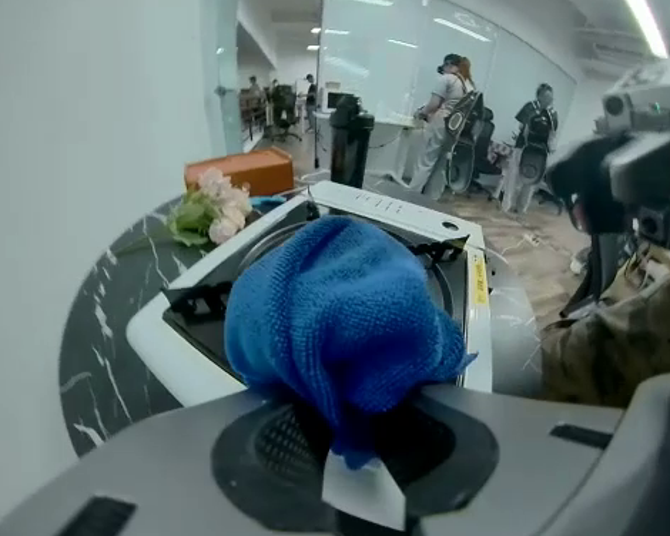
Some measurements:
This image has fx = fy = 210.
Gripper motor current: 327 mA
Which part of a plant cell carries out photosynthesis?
The chloroplast
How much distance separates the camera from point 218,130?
Around 1601 mm.
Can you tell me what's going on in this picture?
A gripper holds a bunched-up blue cloth over a white-framed portable stove on a dark marbled round table, with flowers nearby and people standing in an office-like room behind.
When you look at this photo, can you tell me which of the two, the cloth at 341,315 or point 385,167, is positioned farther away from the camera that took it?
Point 385,167, I'd say.
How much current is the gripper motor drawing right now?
The gripper motor is drawing 327 mA.
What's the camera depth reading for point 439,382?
78 mm or so.
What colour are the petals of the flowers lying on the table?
Pale pink
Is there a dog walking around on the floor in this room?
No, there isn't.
